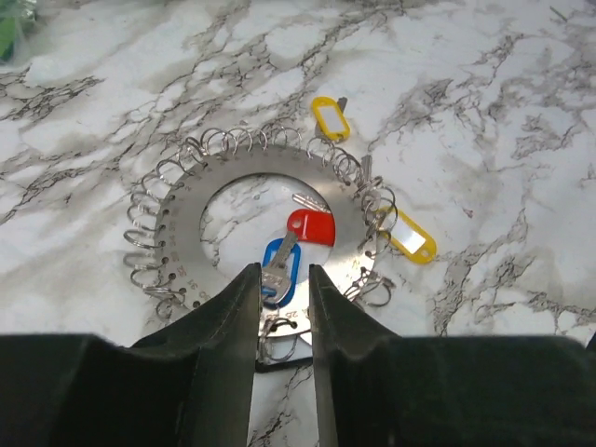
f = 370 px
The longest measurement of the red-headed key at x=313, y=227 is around 3.1 centimeters.
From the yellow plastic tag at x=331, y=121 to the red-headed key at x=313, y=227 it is 10.2 centimeters.
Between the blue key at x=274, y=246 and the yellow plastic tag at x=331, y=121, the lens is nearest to the blue key.
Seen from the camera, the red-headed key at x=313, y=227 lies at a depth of 23.9 centimeters.
